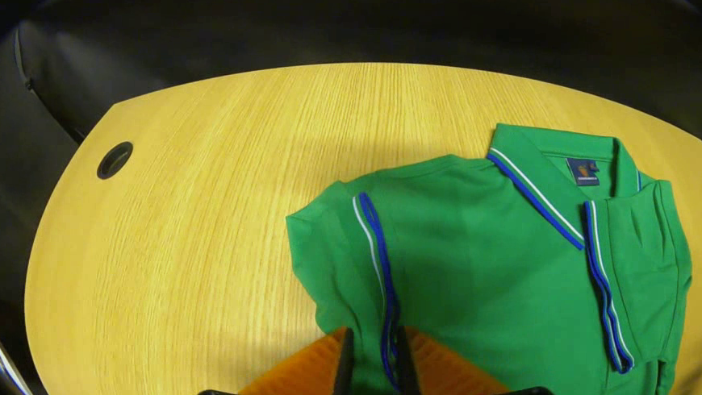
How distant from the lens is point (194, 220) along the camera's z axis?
19.6 centimetres

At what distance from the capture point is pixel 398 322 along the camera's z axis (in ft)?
0.427

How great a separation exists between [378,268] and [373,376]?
0.256 feet

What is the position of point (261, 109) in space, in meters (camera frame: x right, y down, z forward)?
(-0.093, -0.103, 0.241)

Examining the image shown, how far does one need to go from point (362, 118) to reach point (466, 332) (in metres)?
0.203

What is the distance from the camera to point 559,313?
0.109 m

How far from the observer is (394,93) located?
23.0 cm

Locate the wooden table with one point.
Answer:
(186, 248)

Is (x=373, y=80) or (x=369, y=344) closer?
(x=369, y=344)

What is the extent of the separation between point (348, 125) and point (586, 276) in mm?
234

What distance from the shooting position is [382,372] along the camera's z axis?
0.382 ft

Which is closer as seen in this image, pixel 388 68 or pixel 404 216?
pixel 404 216

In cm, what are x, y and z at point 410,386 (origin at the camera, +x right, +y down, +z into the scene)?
(2.1, 8.5, 7.5)

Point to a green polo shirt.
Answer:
[493, 264]

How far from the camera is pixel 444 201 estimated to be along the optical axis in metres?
0.170

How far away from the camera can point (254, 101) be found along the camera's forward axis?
0.248 metres

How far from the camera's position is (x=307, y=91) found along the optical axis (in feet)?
0.801

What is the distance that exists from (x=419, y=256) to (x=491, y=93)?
0.204 meters

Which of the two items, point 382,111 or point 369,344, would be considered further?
point 382,111
